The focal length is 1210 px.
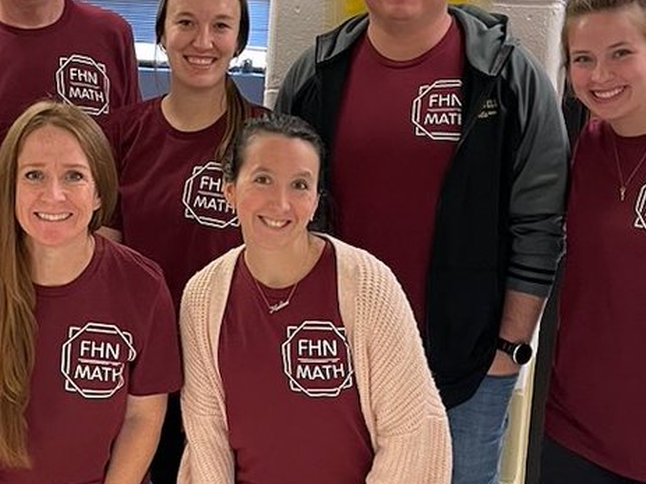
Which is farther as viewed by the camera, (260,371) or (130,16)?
(130,16)

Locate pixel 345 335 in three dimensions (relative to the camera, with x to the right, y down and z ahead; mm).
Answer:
(35, 153, 2002)

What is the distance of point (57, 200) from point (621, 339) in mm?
977

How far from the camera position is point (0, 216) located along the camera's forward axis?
2.01 meters

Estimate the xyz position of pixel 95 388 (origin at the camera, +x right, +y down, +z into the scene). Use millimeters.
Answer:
(-387, 250, 2036)

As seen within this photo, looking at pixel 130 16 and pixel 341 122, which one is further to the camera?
pixel 130 16

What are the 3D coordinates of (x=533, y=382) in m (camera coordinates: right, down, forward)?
(0.48, 0.33, 2.88)

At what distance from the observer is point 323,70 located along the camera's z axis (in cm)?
228

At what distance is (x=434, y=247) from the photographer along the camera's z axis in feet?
7.24

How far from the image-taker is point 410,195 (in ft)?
7.32

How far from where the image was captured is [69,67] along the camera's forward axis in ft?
7.92

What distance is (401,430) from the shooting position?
200cm

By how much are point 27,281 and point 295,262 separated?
1.49 feet

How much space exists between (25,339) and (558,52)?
4.23 feet

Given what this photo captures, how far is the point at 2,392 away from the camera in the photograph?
6.50 feet

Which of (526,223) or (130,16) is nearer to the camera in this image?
(526,223)

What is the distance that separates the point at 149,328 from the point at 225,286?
0.15 meters

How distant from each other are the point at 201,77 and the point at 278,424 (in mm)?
655

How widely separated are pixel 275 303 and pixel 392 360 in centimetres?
21

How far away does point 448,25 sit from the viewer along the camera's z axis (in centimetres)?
229

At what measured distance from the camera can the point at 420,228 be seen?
7.32 feet
